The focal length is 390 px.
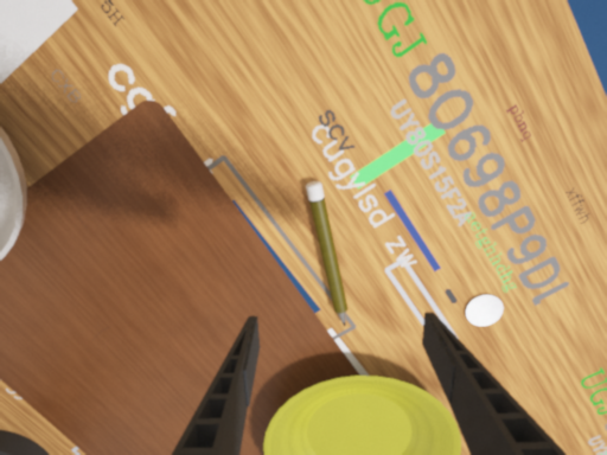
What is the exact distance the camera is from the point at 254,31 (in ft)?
0.700

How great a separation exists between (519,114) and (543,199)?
57mm

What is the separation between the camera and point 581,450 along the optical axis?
0.318 metres

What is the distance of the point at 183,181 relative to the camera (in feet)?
0.805

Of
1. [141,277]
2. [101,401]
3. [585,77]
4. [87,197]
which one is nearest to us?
[585,77]

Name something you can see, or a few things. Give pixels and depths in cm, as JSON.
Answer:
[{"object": "pen", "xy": [327, 248], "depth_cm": 24.9}, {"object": "plate", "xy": [363, 421], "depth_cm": 30.9}, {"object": "coin", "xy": [484, 309], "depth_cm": 27.0}]

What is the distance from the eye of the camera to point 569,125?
22.6cm

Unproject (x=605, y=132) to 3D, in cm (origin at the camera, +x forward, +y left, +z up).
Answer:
(22.7, -17.7, 5.6)

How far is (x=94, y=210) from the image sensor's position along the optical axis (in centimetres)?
25.5

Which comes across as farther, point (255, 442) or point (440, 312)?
point (255, 442)

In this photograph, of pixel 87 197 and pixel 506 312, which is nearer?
pixel 87 197

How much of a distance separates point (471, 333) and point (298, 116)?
0.644 ft

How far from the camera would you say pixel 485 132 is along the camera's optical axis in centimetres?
22.9

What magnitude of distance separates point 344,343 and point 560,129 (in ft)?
0.644

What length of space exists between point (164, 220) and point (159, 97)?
0.255 feet

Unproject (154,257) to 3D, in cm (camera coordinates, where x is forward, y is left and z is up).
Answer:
(26.6, 10.2, -2.1)

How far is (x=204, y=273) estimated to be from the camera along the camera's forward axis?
10.59 inches

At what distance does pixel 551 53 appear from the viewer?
8.37 inches
